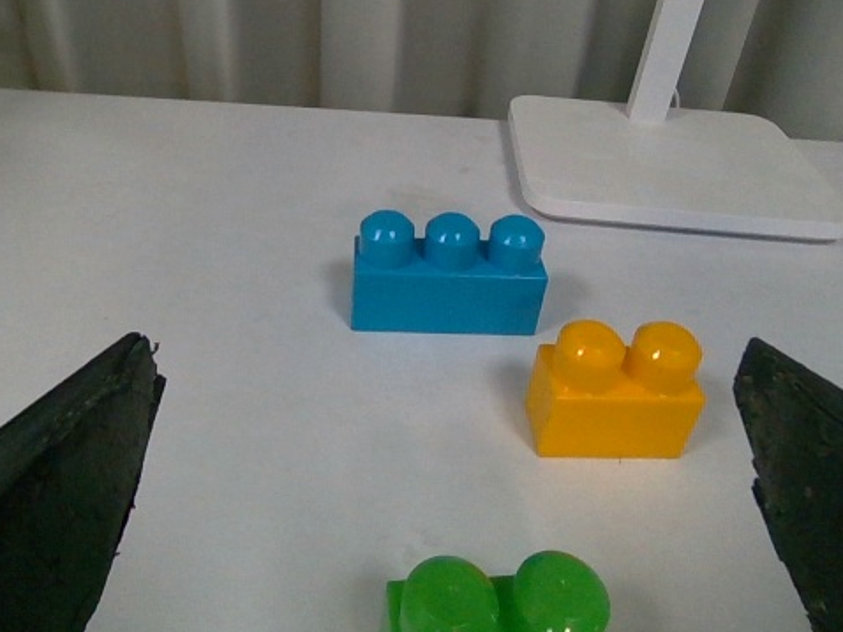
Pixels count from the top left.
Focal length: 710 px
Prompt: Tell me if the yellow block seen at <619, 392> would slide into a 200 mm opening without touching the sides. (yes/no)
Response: Yes.

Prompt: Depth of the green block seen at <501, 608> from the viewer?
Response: 206 mm.

